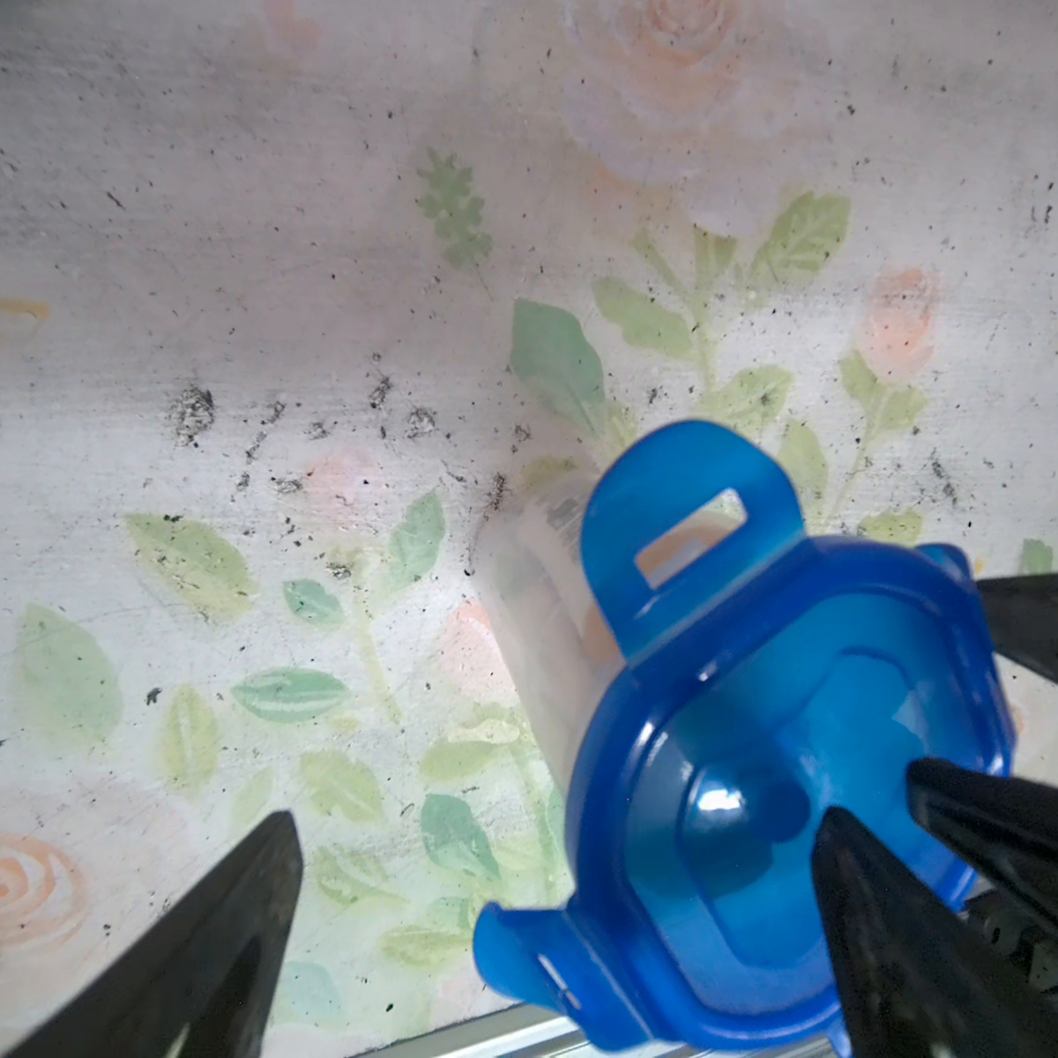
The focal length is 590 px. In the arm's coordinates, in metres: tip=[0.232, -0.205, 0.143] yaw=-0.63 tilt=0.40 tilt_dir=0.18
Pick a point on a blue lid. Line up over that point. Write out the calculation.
Blue lid: pixel (807, 655)
Going straight down, the gripper lands at: (559, 836)
Gap right in the image ≈ 0.044 m
Gap up in the image ≈ 0.026 m
Image right, in the arm's axes = (cos(yaw), sin(yaw)) = (cos(-0.63), sin(-0.63)) = (0.808, -0.589)
Image up, in the arm's axes = (-sin(yaw), cos(yaw)) = (0.589, 0.808)
Move = gap right * image right + gap up * image up = 0.044 * (0.808, -0.589) + 0.026 * (0.589, 0.808) = (0.051, -0.005) m
New position = tip + move = (0.232, -0.205) + (0.051, -0.005) = (0.283, -0.210) m
Distance to move = sqrt(0.051^2 + (-0.005)^2) = 0.051 m
Already lined up (within 0.02 m)? 0.051 >= 0.02, so no
